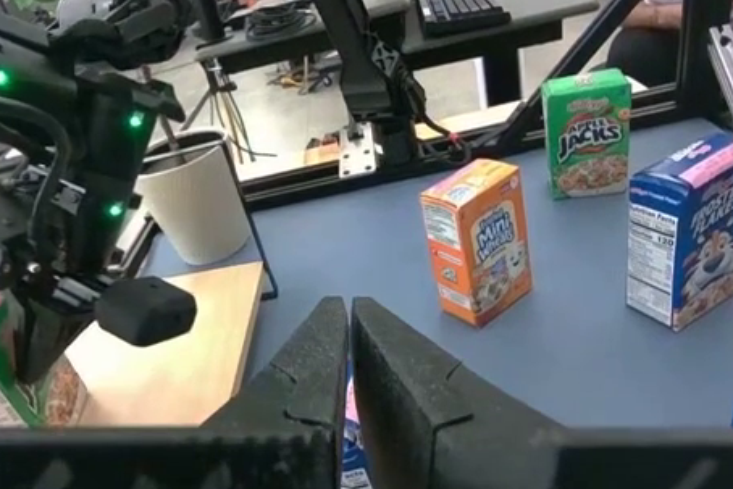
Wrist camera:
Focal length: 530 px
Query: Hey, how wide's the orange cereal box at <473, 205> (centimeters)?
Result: Close to 8.2 centimeters.
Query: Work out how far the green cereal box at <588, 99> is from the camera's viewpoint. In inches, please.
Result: Roughly 19.7 inches from the viewpoint.
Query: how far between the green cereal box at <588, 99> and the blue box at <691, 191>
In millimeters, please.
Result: It comes to 200 millimeters.
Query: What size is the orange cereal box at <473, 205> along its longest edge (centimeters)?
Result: About 13.1 centimeters, I think.
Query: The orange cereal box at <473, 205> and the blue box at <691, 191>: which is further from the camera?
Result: The orange cereal box is further away.
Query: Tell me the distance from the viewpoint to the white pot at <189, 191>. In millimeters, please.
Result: That's 577 millimeters.
